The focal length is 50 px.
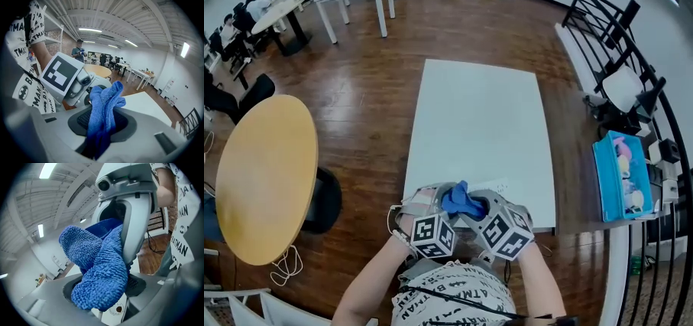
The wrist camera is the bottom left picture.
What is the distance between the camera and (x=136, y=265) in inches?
9.21

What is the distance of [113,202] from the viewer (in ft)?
0.25

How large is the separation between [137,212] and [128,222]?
0.02 m

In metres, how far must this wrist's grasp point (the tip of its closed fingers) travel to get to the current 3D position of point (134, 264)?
0.23

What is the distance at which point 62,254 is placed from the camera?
9.303 ft

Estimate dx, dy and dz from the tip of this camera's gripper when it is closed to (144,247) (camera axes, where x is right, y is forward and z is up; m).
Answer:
(1.152, 1.011, -0.016)

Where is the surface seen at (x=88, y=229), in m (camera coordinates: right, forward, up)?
(-0.023, 0.070, 0.024)

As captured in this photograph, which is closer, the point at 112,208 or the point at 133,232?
the point at 133,232

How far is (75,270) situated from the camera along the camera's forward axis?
0.52 meters

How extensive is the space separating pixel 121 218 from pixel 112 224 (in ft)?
0.10

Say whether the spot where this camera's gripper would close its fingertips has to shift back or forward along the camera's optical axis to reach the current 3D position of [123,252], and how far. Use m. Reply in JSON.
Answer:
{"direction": "back", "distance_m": 0.054}

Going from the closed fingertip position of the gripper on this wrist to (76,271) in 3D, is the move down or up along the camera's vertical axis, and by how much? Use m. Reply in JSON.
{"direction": "down", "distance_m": 0.262}

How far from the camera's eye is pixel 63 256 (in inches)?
113.00

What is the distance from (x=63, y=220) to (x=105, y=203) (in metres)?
4.53

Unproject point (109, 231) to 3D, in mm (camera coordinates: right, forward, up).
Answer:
(10, 75, 21)

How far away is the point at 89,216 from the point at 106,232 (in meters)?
5.70

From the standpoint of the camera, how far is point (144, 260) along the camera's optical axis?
86.5 centimetres

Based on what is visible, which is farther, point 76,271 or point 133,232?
point 76,271

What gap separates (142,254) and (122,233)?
53.99 inches

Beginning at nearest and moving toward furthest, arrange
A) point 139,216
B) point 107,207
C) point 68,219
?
point 139,216
point 107,207
point 68,219

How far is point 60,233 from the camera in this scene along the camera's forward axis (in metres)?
2.90

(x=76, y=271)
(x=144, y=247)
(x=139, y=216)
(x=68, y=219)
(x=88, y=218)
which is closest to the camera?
(x=139, y=216)

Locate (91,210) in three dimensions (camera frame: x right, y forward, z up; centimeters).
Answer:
(-121.2, 410.7, 340.1)

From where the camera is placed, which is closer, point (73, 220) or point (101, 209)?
point (101, 209)

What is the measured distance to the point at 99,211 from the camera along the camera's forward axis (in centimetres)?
9.5

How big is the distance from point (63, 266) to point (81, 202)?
4358 mm

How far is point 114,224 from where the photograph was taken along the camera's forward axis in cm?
7.9
